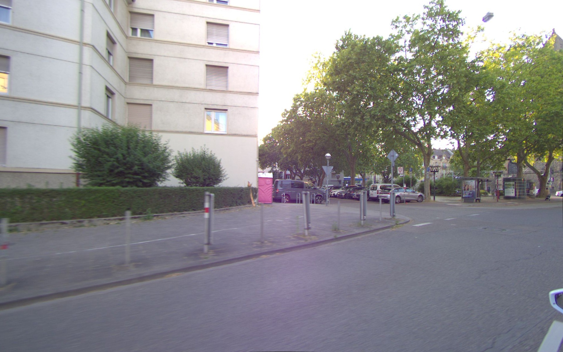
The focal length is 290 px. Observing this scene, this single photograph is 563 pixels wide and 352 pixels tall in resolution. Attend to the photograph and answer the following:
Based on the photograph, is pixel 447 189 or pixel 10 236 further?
pixel 447 189

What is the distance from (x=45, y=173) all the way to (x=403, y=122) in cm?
2716

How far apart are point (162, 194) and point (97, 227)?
9.71ft

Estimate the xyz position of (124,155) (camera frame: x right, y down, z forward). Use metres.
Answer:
(-6.15, -0.82, 11.13)

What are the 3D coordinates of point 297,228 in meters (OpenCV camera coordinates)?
(0.39, 1.37, 8.20)

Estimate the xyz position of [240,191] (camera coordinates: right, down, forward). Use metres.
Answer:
(-2.35, 0.69, 15.88)

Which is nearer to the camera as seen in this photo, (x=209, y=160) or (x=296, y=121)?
(x=209, y=160)

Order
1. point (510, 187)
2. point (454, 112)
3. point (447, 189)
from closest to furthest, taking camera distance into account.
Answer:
1. point (454, 112)
2. point (510, 187)
3. point (447, 189)

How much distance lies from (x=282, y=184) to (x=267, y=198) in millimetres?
3357

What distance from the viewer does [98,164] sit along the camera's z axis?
11.2 metres

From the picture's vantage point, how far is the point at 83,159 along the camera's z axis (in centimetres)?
1129

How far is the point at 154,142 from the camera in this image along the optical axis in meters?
12.6

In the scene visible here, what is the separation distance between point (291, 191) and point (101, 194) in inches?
668

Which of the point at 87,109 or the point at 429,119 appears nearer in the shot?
the point at 87,109

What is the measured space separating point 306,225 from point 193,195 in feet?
19.9

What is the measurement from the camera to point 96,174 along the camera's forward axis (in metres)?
11.1

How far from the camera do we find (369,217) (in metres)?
11.4

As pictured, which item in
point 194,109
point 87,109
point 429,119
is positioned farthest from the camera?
point 429,119

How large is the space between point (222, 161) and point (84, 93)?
8.91m

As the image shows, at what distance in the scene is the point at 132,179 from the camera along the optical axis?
11.5 meters

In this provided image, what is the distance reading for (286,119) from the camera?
40.4m

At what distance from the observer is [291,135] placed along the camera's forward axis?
4852 centimetres

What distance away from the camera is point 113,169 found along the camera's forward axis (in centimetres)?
1098
